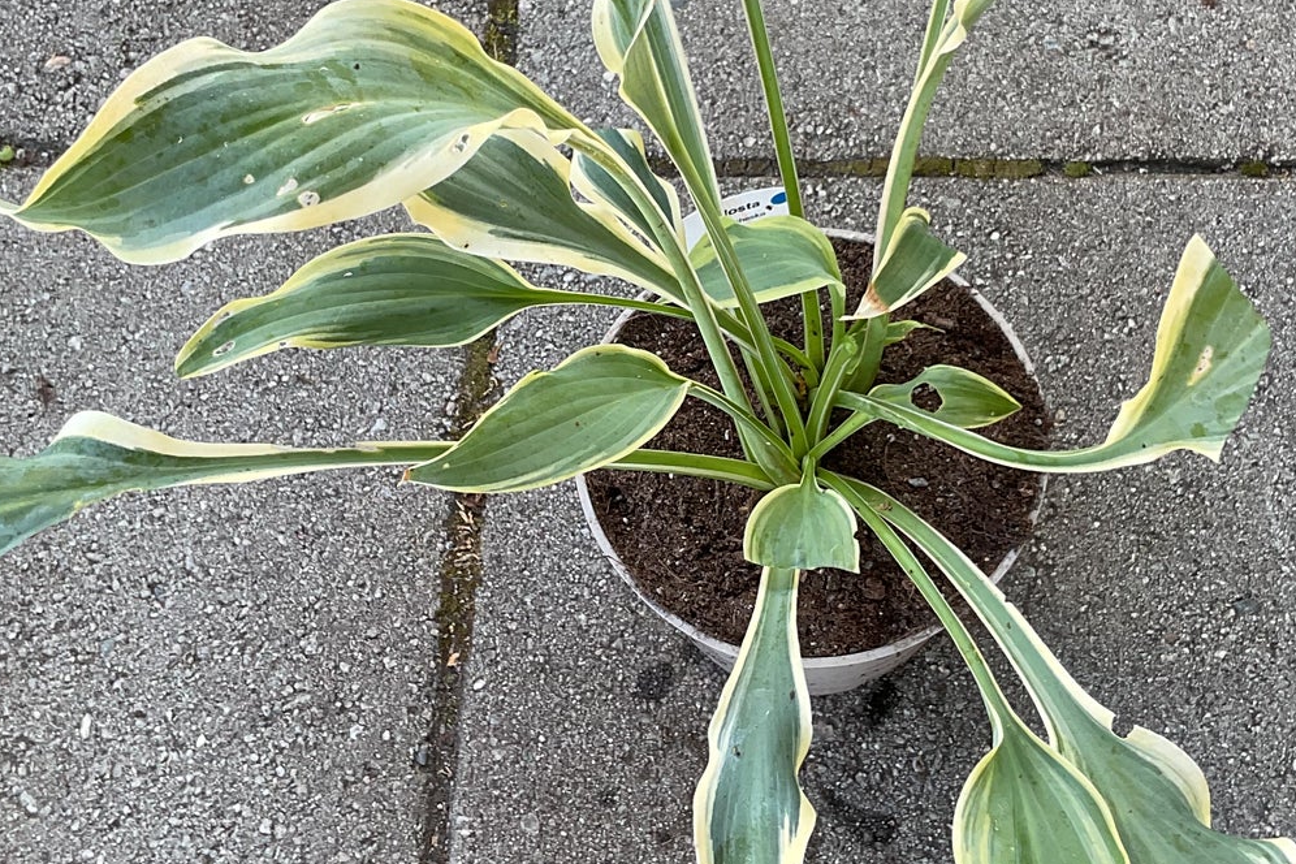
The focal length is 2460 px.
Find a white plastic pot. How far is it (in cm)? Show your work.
Pixel: (813, 666)
Opposite edges: (708, 657), (1024, 351)
Apparent size = sqrt((1024 - 708)^2 + (657 - 351)^2) = 440 px
Physical size ≈ 15.0 cm
Depth = focal length * physical size / apparent size = 2460 * 15.0 / 440 = 83.9 cm
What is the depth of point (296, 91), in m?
0.595
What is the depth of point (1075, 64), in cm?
102.7
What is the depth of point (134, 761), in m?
0.939
